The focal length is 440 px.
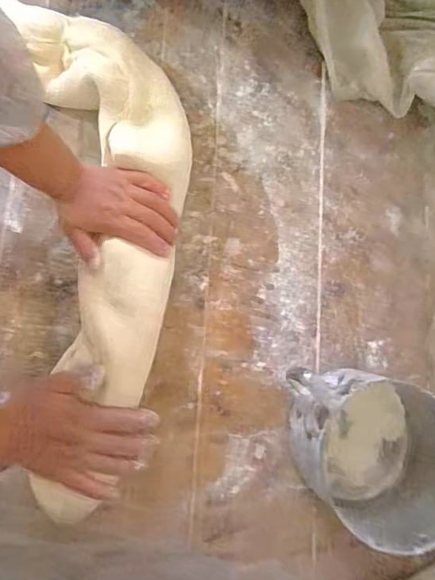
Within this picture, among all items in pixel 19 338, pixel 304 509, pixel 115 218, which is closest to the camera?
pixel 115 218

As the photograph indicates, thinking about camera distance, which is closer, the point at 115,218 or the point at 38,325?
the point at 115,218

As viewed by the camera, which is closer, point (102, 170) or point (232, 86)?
point (102, 170)

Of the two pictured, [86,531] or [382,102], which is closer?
[86,531]

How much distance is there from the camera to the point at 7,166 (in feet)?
1.353

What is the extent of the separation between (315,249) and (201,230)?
0.142 metres

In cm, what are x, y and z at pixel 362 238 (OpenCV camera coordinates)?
(17.3, -7.0, 58.1)

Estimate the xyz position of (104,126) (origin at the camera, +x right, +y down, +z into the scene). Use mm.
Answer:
(-135, -196, 486)

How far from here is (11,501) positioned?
514mm

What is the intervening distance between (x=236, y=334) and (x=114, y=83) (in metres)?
0.331

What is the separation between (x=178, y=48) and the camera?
1.815 ft

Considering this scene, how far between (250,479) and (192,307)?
0.193 metres

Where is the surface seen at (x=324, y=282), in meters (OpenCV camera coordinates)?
(0.124, -0.016, 0.574)

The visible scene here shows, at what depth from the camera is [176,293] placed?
0.543 meters

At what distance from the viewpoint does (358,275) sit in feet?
1.905

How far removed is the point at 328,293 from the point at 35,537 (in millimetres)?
420

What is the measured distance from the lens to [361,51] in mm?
556

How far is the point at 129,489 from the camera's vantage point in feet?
1.761

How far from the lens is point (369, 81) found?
570mm

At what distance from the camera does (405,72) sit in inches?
21.67

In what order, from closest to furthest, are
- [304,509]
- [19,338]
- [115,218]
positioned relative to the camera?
[115,218], [19,338], [304,509]

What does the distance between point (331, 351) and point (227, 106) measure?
1.077ft

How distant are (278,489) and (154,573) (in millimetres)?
157
